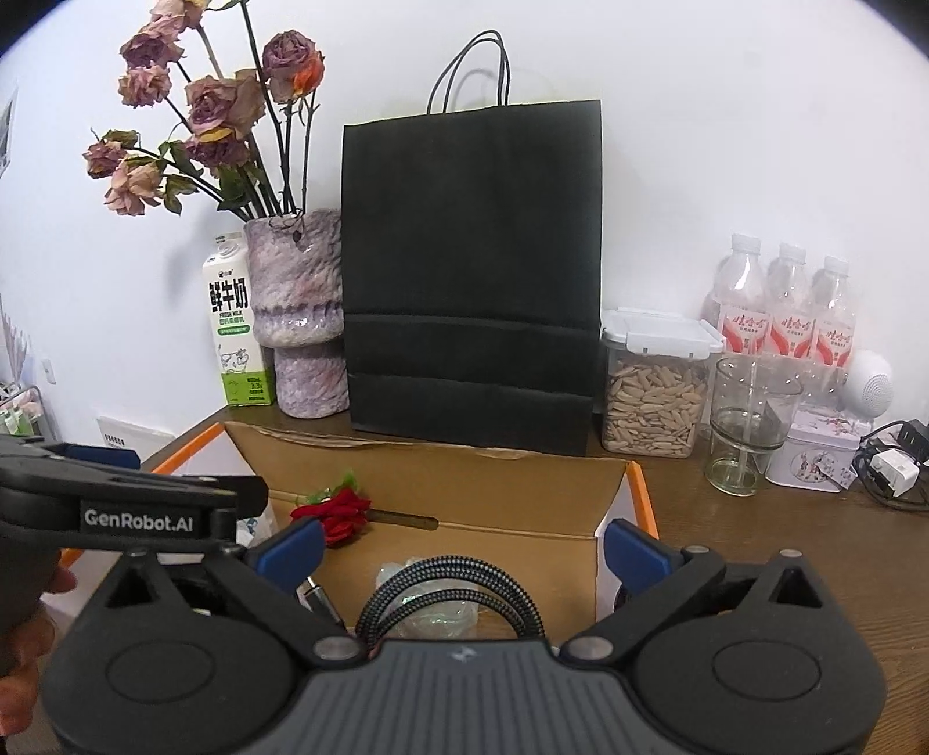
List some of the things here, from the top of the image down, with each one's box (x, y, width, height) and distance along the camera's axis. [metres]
1. dried pink rose: [186, 69, 79, 70], 0.269 m
2. black paper bag: [342, 101, 260, 354], 0.361 m
3. dried pink rose: [184, 134, 67, 34], 0.301 m
4. pink textured vase: [245, 210, 99, 138], 0.406 m
5. milk carton: [203, 232, 72, 174], 0.519 m
6. clear plastic bottle: [701, 234, 69, 120], 0.362 m
7. clear plastic bottle: [764, 243, 51, 116], 0.354 m
8. plastic container of seeds: [602, 309, 122, 149], 0.359 m
9. clear glass cup: [705, 355, 98, 141], 0.341 m
10. cardboard box: [158, 422, 499, 221], 0.301 m
11. black braided cable: [356, 556, 188, 82], 0.186 m
12. clear plastic bag: [376, 558, 102, 82], 0.187 m
13. black braided cable: [359, 588, 173, 62], 0.187 m

